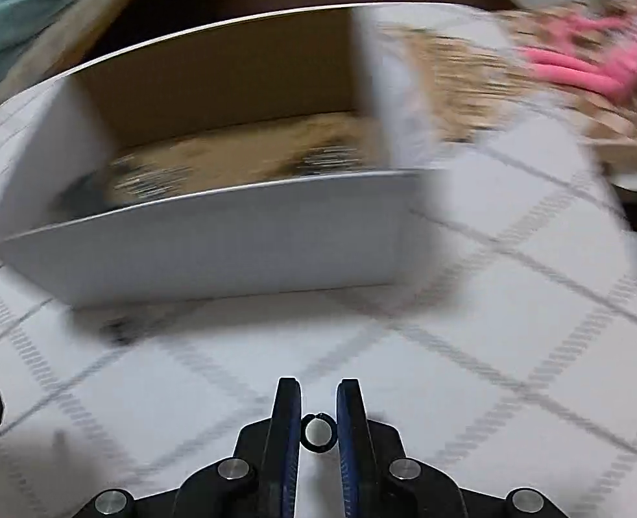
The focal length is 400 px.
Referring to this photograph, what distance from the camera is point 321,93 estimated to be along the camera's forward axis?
8.36 inches

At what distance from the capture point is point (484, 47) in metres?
0.256

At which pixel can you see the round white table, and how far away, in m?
[503, 340], 0.149 m

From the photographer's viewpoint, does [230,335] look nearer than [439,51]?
Yes

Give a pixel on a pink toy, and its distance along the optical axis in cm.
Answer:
(619, 55), 44.1 cm

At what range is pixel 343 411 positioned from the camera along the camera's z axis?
0.344 feet

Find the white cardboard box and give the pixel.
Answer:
[224,243]

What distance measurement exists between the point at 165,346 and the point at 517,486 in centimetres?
15.8

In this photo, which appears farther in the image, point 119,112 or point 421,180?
point 119,112

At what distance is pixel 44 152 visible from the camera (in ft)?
0.555

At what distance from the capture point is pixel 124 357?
0.541 feet

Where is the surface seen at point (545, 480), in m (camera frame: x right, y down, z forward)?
(0.088, 0.083, 0.118)

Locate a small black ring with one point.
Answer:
[318, 431]

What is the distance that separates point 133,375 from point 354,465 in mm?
121

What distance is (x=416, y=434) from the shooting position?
136 millimetres

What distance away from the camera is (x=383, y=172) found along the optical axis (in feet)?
0.355

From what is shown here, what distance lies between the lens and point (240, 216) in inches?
4.81

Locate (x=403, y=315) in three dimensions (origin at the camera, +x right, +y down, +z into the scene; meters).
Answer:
(0.035, 0.023, 0.161)

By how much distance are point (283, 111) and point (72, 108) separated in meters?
0.127

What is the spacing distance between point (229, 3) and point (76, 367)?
63.84 inches
